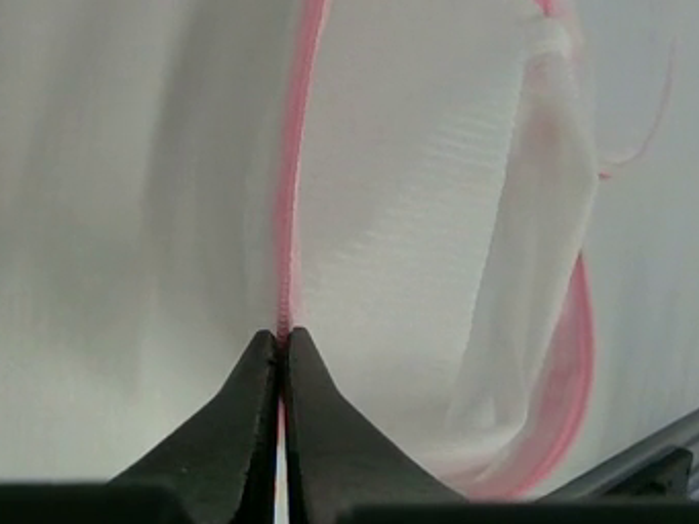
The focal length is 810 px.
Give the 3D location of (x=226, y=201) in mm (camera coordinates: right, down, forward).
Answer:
(-33, -16, 211)

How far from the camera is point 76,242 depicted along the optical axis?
0.178 m

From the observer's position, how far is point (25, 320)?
0.171m

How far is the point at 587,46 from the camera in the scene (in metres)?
0.355

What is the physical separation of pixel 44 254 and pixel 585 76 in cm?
26.6

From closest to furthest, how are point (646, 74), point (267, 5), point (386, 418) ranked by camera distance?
point (267, 5)
point (386, 418)
point (646, 74)

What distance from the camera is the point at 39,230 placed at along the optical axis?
0.556ft

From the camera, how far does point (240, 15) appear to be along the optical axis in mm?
201

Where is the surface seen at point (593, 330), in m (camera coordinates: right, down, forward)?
(0.125, 0.035, 0.427)

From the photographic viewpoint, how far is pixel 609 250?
0.431 meters

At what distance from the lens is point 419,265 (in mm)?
260

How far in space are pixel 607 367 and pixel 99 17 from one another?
14.75 inches

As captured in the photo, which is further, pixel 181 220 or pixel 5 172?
pixel 181 220

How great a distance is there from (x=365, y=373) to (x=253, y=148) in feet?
0.260

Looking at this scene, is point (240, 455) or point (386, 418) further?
point (386, 418)

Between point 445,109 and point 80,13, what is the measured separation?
0.125 m

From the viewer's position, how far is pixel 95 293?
184 millimetres

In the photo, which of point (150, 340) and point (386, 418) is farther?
point (386, 418)

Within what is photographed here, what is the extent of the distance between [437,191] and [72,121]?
12.6 centimetres

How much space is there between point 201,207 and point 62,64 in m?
0.053

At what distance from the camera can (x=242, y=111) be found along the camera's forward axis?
0.681 ft

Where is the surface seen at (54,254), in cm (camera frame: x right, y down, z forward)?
(-6.5, -0.2, 17.3)

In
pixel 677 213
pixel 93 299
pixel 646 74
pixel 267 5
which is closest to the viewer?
pixel 93 299
